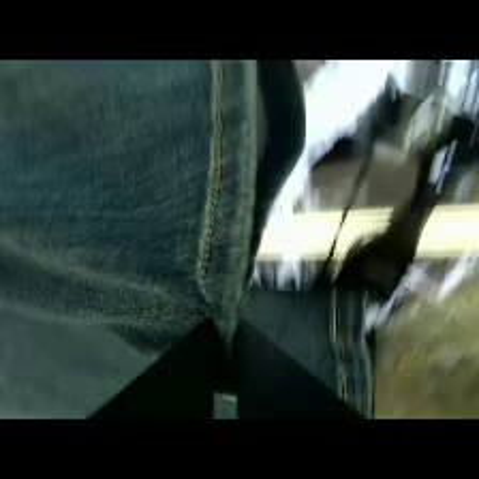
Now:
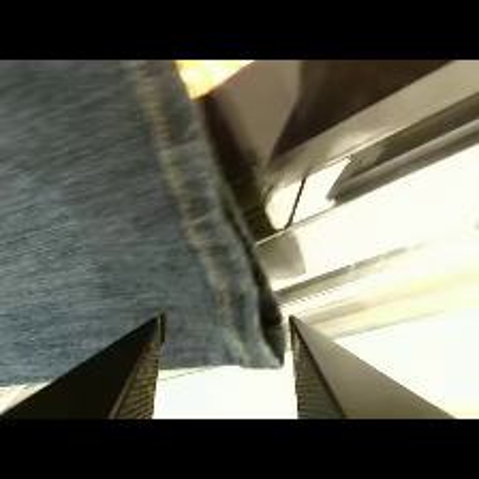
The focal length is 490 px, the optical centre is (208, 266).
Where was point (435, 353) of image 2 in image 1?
out of view
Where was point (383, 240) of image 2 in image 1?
out of view
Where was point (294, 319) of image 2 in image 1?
on the gripper
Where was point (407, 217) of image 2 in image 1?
out of view
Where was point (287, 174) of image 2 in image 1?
out of view
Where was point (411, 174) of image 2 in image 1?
out of view
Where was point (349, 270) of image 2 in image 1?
out of view
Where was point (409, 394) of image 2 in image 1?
on the gripper
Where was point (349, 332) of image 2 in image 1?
out of view
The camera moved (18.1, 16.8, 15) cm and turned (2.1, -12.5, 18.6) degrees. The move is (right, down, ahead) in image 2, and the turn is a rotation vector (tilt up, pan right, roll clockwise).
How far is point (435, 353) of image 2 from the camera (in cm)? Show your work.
Same point in image 1: out of view, so can't triangulate
Depth ≈ 21.1 cm
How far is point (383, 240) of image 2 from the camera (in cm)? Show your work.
Same point in image 1: out of view, so can't triangulate
Depth ≈ 19.0 cm
